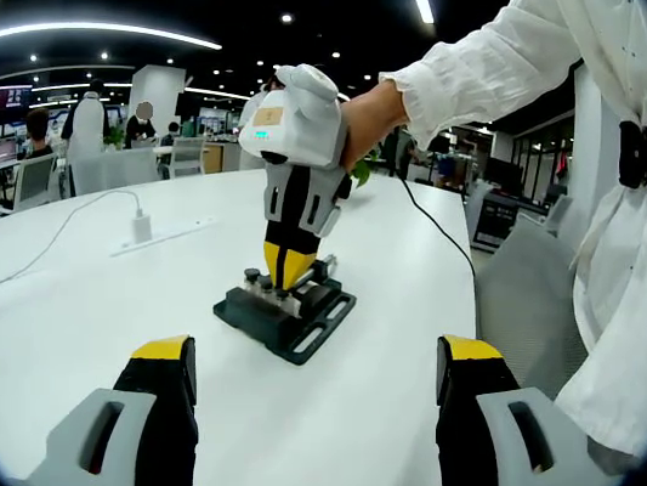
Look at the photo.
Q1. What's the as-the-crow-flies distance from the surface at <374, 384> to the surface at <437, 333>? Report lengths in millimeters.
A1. 135 mm

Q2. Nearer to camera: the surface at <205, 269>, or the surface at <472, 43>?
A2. The surface at <472, 43>

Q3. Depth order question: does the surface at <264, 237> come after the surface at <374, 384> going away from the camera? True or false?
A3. True

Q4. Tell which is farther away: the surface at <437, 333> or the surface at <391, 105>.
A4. The surface at <437, 333>

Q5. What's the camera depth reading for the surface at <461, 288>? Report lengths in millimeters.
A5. 438 mm

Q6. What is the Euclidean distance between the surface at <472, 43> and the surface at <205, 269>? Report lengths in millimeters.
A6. 477 mm

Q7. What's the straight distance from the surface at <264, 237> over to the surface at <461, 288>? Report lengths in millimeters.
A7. 421 mm

